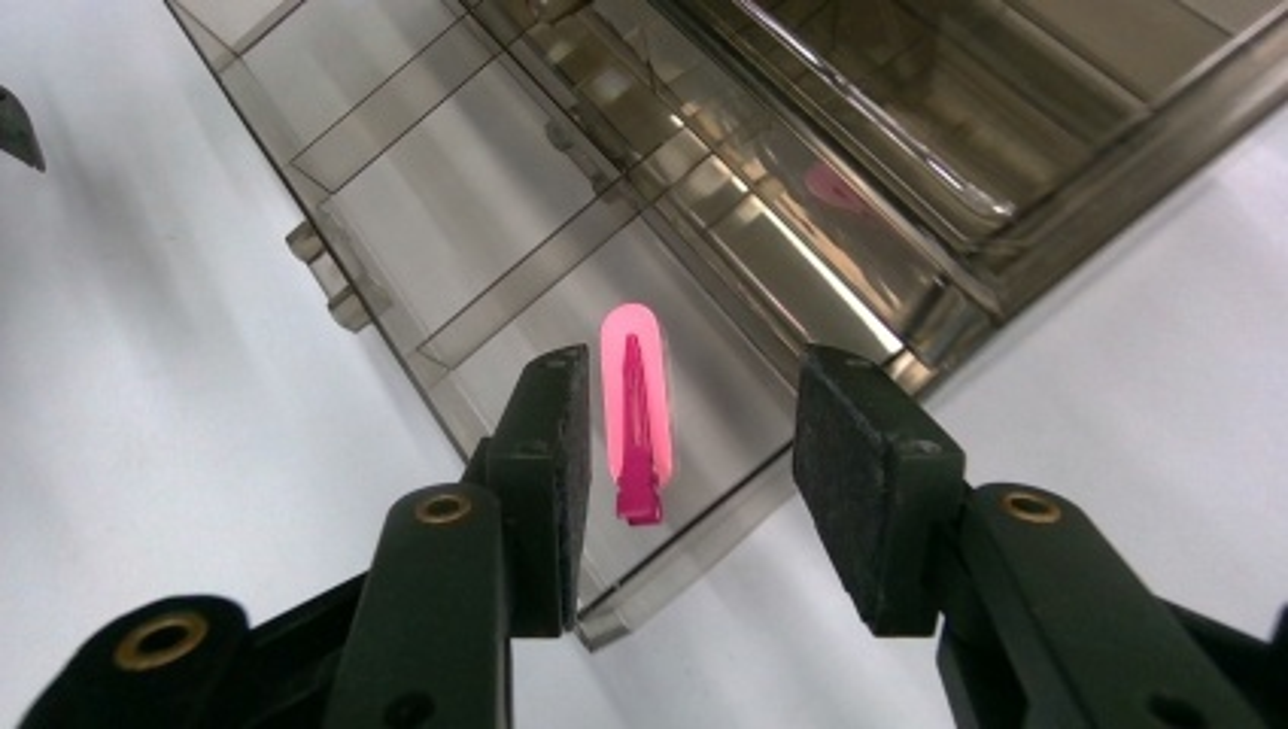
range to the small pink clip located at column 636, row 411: 0.145 m
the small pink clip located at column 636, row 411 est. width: 0.014 m
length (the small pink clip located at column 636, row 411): 0.051 m
